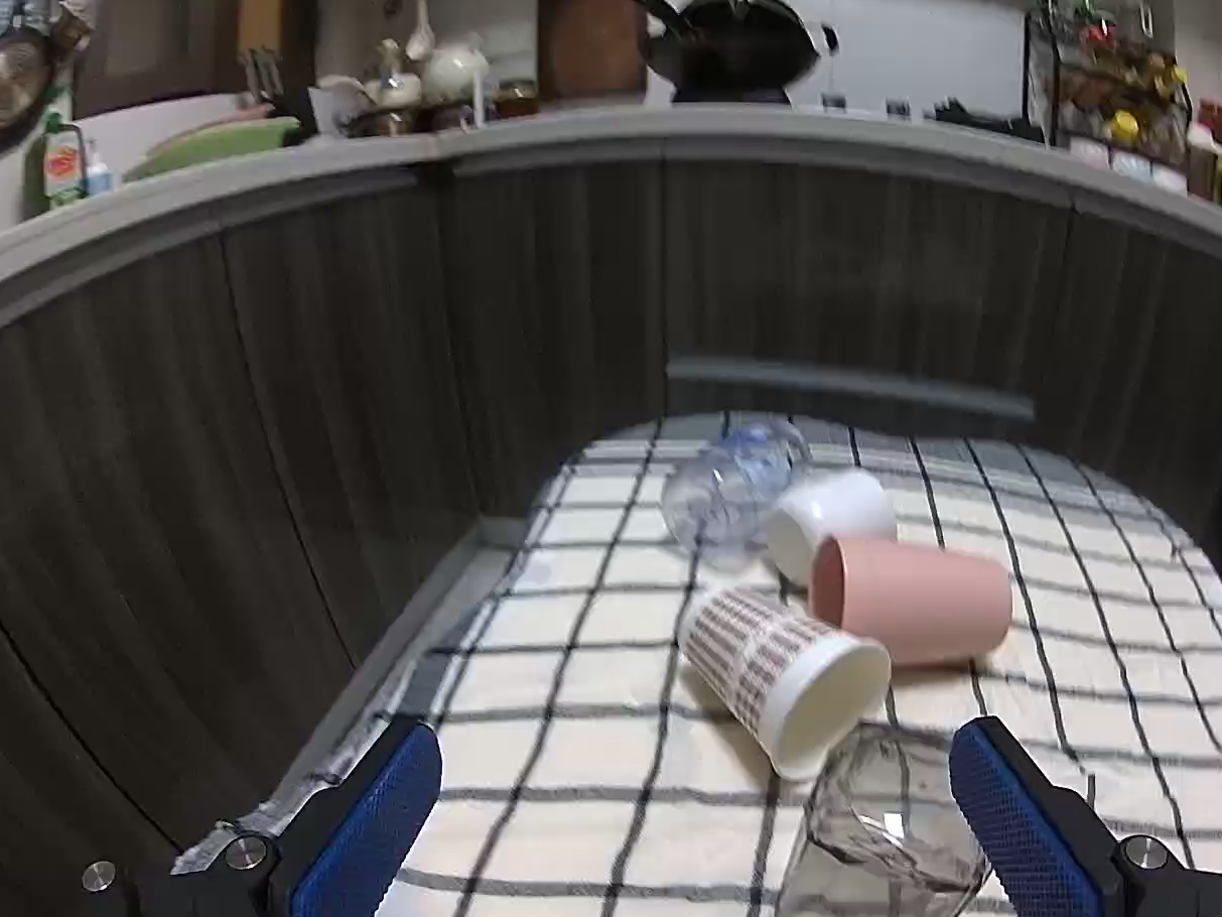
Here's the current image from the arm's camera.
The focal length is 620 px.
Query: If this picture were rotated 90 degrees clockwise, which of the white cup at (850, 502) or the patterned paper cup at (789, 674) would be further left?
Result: the patterned paper cup
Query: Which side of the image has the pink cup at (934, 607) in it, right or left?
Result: right
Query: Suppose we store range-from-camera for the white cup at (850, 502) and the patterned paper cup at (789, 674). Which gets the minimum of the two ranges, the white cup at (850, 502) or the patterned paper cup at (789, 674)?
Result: the patterned paper cup
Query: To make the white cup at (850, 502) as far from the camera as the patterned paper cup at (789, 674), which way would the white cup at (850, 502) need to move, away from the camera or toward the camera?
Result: toward the camera
